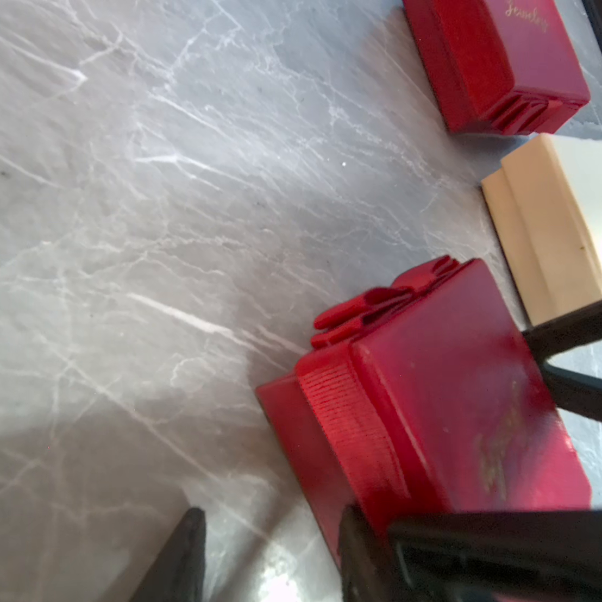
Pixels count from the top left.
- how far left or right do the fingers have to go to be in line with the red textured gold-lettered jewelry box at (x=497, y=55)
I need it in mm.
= 102 right
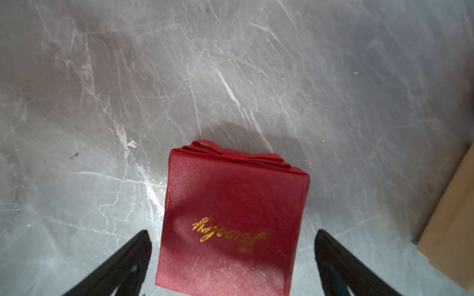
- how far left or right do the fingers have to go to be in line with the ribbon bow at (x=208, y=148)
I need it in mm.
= 16 left
